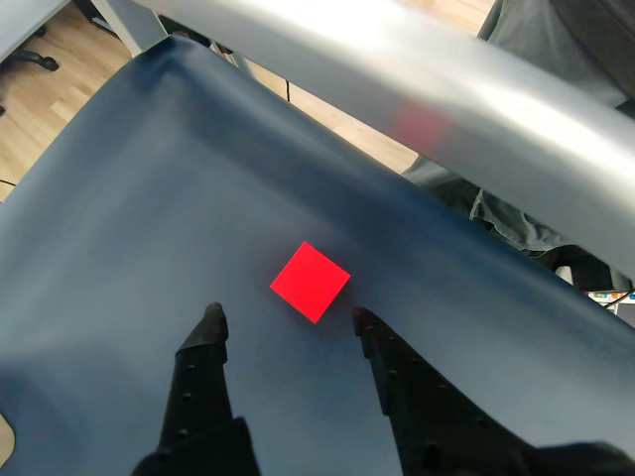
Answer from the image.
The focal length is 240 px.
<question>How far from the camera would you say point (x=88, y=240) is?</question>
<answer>17.8 cm</answer>
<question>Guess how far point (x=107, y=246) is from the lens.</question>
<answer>17.7 cm</answer>
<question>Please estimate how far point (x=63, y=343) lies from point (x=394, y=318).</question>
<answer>22.5 cm</answer>
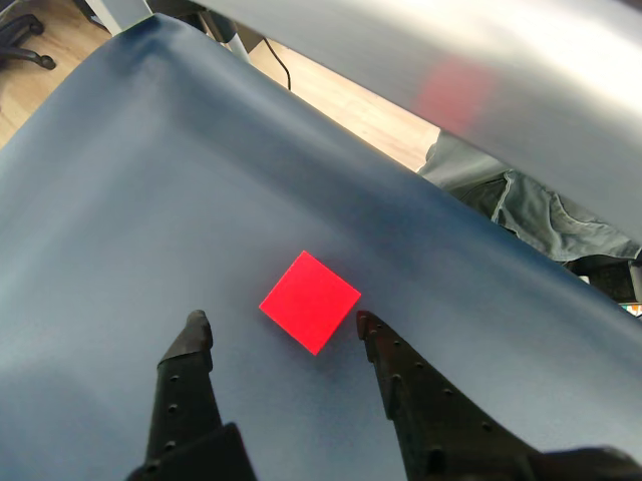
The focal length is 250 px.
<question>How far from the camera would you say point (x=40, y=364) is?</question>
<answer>16.3 cm</answer>
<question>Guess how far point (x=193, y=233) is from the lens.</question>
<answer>16.9 cm</answer>
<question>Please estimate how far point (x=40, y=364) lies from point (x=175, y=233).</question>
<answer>12.5 cm</answer>
